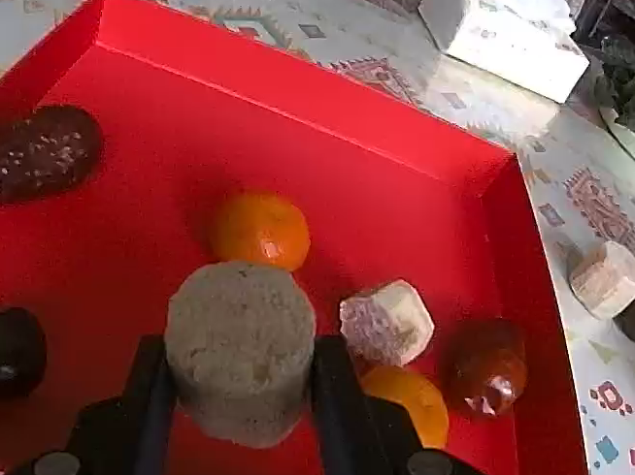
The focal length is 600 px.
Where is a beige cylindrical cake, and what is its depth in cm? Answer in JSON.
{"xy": [241, 319], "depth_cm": 11.4}
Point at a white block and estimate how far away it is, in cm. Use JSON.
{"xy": [388, 319], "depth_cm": 18.9}
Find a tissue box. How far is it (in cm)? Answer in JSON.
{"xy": [509, 27], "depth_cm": 44.2}
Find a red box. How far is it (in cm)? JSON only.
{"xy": [304, 85], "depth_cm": 29.7}
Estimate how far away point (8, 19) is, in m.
0.300
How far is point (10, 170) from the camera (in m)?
0.192
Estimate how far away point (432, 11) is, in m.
0.495
